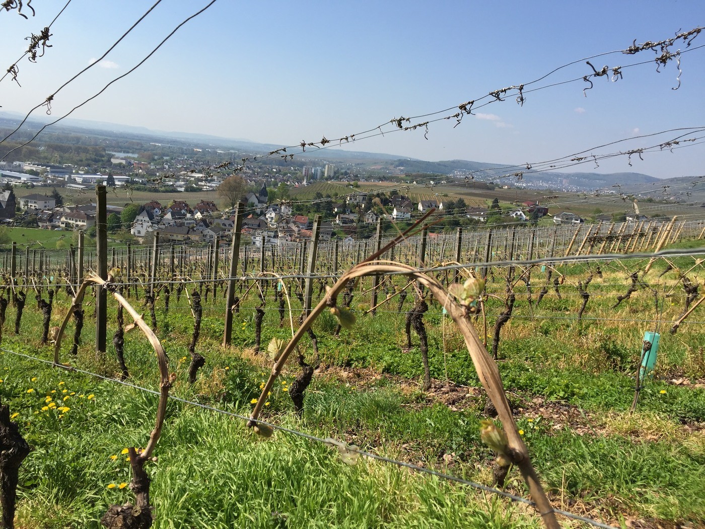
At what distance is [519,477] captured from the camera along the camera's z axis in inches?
140

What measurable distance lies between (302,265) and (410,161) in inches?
2159

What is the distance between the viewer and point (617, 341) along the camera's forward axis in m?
7.80

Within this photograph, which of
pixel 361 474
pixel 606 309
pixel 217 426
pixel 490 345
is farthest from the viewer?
pixel 606 309

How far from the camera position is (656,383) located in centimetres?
570

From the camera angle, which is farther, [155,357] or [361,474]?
[155,357]

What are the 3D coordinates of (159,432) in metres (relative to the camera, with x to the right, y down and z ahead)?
(-0.77, 0.67, 1.98)

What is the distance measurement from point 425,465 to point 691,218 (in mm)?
41528

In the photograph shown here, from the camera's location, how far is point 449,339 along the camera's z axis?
26.2ft

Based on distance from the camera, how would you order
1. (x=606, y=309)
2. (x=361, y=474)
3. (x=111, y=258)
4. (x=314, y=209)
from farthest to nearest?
(x=111, y=258), (x=314, y=209), (x=606, y=309), (x=361, y=474)

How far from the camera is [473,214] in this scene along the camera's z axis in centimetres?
723

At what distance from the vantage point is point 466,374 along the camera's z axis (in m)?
6.40

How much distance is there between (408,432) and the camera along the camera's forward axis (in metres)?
4.42

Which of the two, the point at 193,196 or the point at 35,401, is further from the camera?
the point at 193,196

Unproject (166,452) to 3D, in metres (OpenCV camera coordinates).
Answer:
(-1.41, 1.42, 3.78)

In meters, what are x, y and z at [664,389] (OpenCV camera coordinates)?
(3.41, 1.36, 5.45)

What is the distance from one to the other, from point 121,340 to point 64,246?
45.0 m

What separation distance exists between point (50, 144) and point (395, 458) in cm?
8338

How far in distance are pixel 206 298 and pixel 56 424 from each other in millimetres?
11613

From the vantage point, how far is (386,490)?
2990 mm

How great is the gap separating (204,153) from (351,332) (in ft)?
229

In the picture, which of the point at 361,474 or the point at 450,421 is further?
the point at 450,421

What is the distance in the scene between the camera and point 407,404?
18.4 feet
